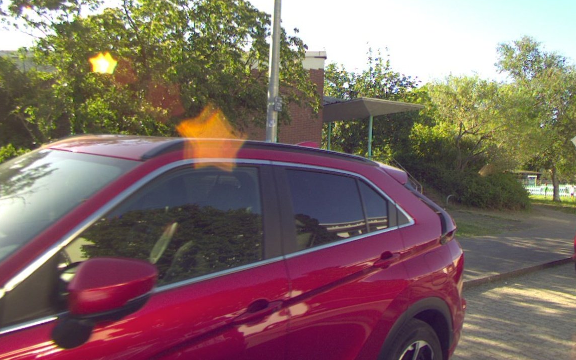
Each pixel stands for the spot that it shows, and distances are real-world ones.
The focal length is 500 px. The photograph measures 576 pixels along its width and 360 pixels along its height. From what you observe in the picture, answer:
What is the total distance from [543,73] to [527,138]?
399 inches

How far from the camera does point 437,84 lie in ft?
62.0

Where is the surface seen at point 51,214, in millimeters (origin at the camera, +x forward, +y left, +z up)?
(1684, 799, -111)

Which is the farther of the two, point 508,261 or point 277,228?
point 508,261

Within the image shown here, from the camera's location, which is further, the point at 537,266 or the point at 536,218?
the point at 536,218

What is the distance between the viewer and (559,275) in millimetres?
7723

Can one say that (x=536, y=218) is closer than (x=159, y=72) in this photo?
No

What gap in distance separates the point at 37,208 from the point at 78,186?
18 cm

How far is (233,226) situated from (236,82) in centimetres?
1066

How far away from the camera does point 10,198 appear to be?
70.2 inches

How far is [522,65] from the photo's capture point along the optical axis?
93.1 feet

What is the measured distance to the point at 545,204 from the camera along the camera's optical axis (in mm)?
21724

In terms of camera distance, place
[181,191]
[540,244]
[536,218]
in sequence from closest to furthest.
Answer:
[181,191] → [540,244] → [536,218]

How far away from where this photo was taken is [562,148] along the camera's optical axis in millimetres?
26048

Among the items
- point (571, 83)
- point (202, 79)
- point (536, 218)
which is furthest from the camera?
point (571, 83)

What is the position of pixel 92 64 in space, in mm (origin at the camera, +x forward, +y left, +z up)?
(10802, 4240, 2391)

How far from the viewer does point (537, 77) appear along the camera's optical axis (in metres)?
26.9

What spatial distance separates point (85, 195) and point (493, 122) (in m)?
18.0

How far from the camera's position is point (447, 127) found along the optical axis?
2163 centimetres

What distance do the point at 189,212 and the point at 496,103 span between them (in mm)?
17660

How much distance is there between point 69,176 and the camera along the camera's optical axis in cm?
185

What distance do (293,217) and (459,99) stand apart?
55.9 ft

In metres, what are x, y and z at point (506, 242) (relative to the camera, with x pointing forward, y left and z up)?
(9.94, -4.38, -1.21)
